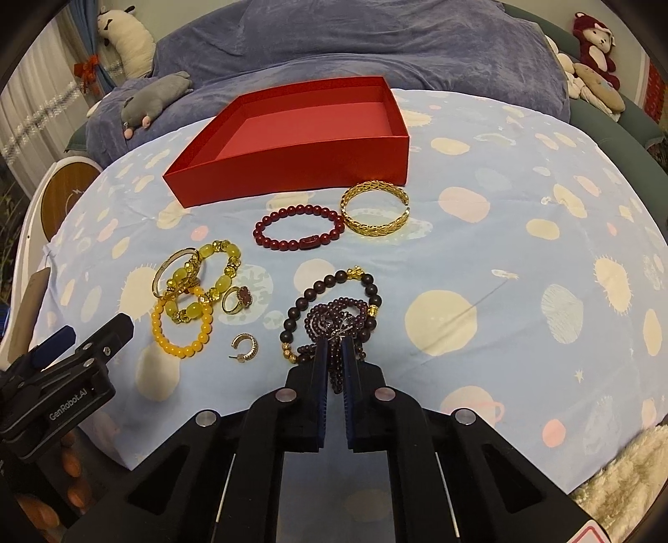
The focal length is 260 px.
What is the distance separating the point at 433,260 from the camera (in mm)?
171

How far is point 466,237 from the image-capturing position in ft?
0.582

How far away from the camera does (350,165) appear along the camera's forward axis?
0.664ft

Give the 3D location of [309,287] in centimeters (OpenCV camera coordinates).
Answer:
(-1.7, 0.4, 17.2)

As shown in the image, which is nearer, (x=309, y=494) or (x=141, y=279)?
(x=309, y=494)

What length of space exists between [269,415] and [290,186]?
0.205 meters

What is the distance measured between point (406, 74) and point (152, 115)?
3.455 feet

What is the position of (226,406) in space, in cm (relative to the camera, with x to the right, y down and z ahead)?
(-6.6, 7.6, 13.4)

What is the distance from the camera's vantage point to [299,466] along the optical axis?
11.2cm

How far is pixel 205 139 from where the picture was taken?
0.883 feet

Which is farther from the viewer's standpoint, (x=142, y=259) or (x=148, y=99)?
(x=148, y=99)

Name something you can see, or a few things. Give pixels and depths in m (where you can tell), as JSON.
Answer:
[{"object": "red stone", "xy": [238, 299], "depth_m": 0.163}, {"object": "larger dark-bead bracelet", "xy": [330, 293]}, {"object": "yellow-stone bracelet", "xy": [209, 276]}, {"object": "open red box", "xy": [292, 167], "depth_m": 0.206}, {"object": "gold hoop earring", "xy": [246, 347]}, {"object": "thin gold bangle", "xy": [167, 272]}]

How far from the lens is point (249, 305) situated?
171 mm

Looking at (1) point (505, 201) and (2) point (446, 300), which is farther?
(1) point (505, 201)

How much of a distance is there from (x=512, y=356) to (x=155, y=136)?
1.268 meters

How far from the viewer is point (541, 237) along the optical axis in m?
0.168

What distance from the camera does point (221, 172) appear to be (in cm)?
20.9

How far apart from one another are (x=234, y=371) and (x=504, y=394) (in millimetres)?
163
